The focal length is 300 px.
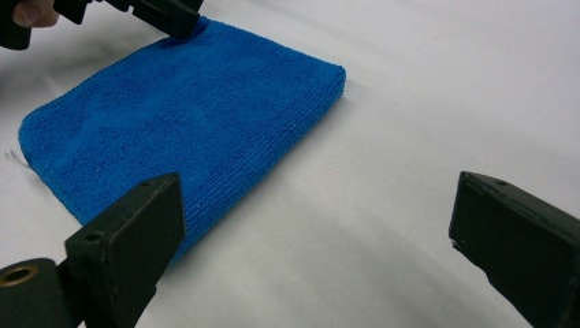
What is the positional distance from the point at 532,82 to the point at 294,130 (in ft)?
0.462

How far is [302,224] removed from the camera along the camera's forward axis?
14.0 cm

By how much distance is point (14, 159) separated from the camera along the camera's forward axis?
0.195 metres

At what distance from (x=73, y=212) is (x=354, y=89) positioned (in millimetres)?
172

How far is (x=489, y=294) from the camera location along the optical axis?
113mm

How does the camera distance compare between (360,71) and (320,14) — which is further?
(320,14)

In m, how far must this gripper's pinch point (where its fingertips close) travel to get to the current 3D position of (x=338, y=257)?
0.040

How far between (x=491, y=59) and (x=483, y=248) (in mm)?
158

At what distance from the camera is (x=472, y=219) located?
0.081m

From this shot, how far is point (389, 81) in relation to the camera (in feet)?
0.613

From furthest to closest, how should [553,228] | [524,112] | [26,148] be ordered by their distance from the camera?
[26,148]
[524,112]
[553,228]

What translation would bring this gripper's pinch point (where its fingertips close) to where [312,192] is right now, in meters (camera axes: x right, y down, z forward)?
(0.003, 0.008, 0.037)

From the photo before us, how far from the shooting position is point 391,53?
202mm

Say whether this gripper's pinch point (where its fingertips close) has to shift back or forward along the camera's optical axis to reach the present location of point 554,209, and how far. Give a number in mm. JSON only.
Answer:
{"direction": "back", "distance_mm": 46}

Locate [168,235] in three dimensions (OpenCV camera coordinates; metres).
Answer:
(-0.033, 0.020, 0.081)

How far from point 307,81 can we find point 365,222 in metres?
0.085

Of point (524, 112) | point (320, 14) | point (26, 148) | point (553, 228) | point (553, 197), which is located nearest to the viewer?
point (553, 228)

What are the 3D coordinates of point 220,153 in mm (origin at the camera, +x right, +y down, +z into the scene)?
(-36, -5, 155)

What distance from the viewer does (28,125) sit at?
0.617 feet

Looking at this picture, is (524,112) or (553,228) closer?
(553,228)

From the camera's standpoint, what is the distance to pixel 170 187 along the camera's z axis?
0.082 metres

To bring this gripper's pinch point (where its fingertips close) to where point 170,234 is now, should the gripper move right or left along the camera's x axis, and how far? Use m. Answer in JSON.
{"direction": "left", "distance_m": 0.042}

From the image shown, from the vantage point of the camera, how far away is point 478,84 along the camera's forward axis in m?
0.175

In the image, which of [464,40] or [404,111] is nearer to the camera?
[404,111]

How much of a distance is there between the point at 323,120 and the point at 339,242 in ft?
0.244

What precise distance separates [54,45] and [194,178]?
0.804ft

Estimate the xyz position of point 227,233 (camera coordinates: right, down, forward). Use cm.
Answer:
(-3.0, 3.3, 14.4)
